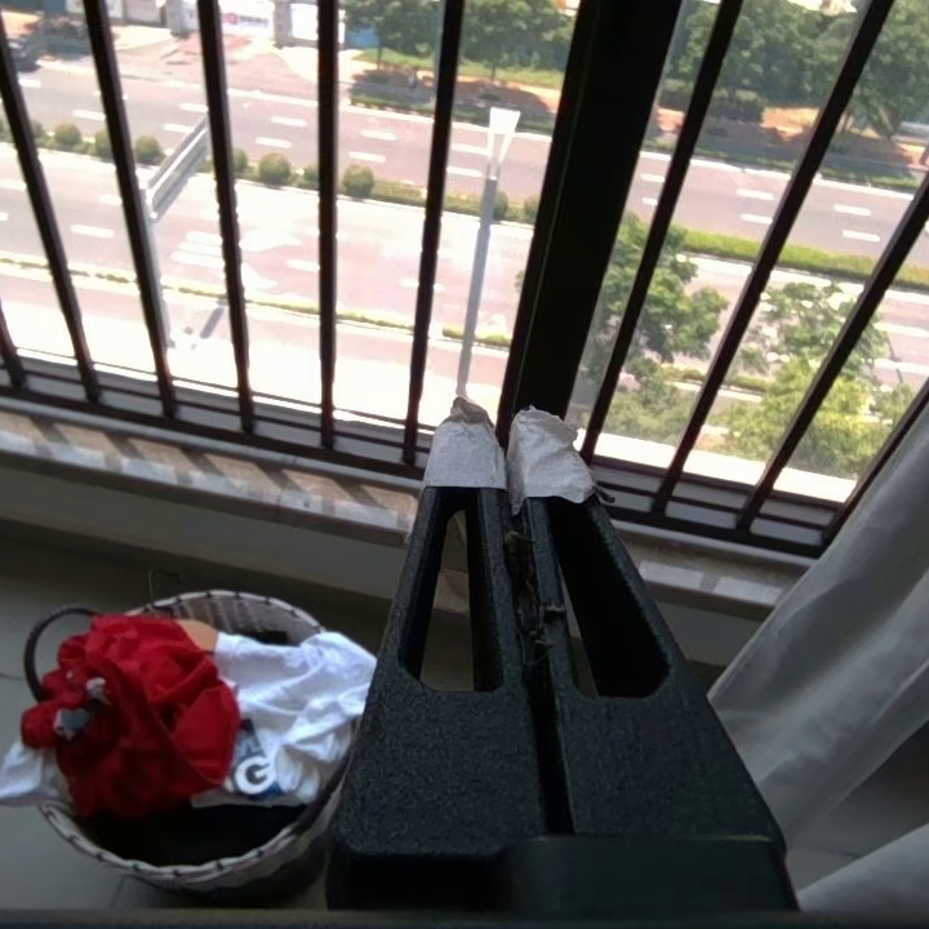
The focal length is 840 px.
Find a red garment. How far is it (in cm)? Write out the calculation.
Pixel: (149, 752)
Endpoints: (70, 638), (190, 795)
Apparent span = sqrt((190 - 70)^2 + (795 - 638)^2) = 198 px
Physical span: about 22.1 cm
Depth = focal length * physical span / apparent span = 840 * 22.1 / 198 = 93.8 cm
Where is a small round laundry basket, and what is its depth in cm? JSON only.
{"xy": [275, 869], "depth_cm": 89.7}
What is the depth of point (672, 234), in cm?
96.3
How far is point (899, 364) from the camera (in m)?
1.039
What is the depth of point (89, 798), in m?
0.885
